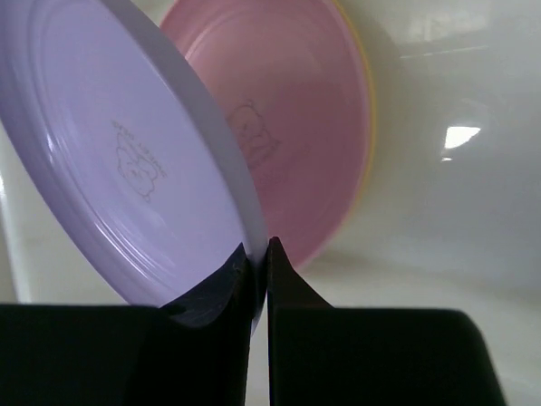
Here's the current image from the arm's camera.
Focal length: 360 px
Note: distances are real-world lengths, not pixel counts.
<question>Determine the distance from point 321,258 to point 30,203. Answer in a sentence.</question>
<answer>That's roughly 8.7 in.</answer>
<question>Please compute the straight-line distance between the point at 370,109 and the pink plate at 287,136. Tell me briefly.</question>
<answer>Somewhere around 2.2 in.</answer>
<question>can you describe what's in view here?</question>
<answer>a black gripper is pinching the rim of a light purple plate with a small printed design on it. behind it is a pink plate with a yellow edge showing along one side. they're over a shiny, pale surface with a bright reflection on it.</answer>
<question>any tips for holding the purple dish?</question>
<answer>grip the rim firmly but gently</answer>
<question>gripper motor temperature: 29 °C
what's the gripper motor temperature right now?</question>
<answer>the gripper motor is at 29 °c.</answer>
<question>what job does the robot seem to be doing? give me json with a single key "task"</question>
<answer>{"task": "picking up or placing a plate"}</answer>
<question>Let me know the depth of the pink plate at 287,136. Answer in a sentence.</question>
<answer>The depth is 9.1 in.</answer>
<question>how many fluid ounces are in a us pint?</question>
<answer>there are 16 us fluid ounces in a us pint.</answer>
